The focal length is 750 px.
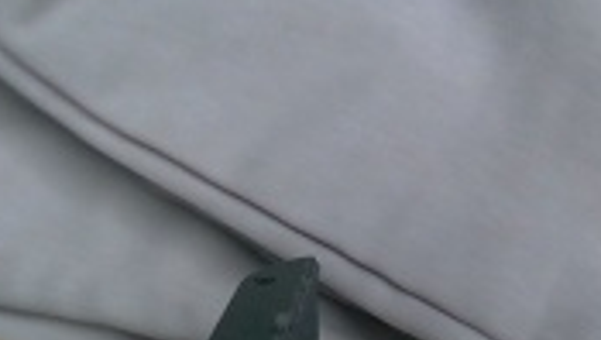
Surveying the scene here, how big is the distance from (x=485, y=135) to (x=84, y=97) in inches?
3.64

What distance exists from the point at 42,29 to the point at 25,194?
4.6 centimetres

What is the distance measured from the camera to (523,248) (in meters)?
0.15

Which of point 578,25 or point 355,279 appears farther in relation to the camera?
point 578,25

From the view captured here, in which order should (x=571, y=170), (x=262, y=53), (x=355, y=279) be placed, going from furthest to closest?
(x=262, y=53)
(x=571, y=170)
(x=355, y=279)

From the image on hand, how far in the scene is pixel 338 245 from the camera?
0.15 meters

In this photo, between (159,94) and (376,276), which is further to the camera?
(159,94)

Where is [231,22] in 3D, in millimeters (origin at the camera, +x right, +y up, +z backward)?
(-17, 37, -202)

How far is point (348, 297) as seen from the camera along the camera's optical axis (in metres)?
0.14

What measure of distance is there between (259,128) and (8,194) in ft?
0.18

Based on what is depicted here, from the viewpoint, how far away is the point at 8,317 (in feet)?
0.51

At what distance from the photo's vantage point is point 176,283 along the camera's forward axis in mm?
155

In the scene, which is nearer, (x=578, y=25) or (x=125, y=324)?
(x=125, y=324)

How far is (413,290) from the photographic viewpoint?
14.2 cm

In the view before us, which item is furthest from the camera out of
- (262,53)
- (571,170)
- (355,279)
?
(262,53)

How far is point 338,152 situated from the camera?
17.4 centimetres

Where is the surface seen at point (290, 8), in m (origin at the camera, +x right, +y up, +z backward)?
(-0.002, 0.042, -0.205)

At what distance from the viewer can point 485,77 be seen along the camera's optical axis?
18.8cm

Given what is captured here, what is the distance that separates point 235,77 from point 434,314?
8.1 cm

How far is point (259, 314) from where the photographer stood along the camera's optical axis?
3.42 inches

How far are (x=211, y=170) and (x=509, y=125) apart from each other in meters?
0.07

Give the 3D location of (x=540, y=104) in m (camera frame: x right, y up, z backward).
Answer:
(0.059, 0.016, -0.181)
